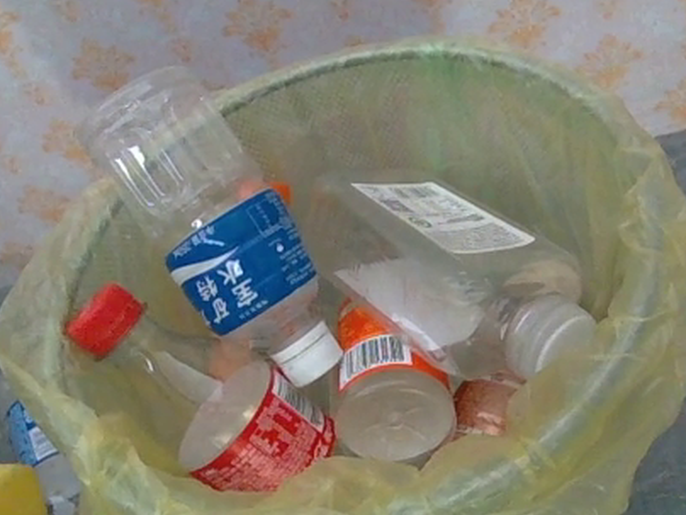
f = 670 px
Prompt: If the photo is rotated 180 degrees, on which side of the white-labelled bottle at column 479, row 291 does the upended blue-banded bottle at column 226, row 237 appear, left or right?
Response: right

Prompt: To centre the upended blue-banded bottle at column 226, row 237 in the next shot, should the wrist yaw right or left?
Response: left

